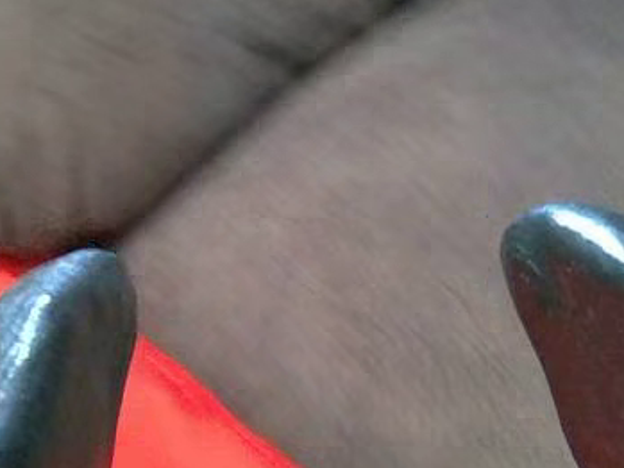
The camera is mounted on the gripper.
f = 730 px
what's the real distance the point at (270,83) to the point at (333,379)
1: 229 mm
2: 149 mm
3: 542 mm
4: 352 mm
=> 2: 149 mm
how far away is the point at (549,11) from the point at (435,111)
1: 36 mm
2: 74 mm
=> 2: 74 mm
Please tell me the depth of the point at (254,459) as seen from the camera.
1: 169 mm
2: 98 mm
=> 1: 169 mm
